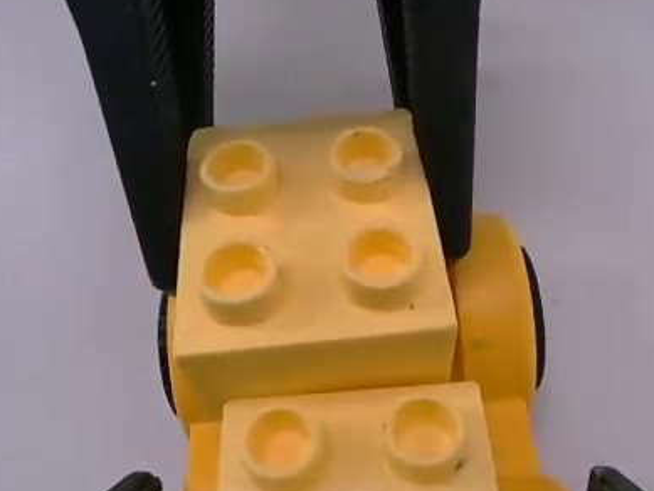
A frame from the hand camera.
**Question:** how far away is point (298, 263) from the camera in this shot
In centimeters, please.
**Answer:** 8.2

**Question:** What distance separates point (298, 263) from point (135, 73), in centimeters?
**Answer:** 3.1

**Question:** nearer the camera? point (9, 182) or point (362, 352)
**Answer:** point (362, 352)

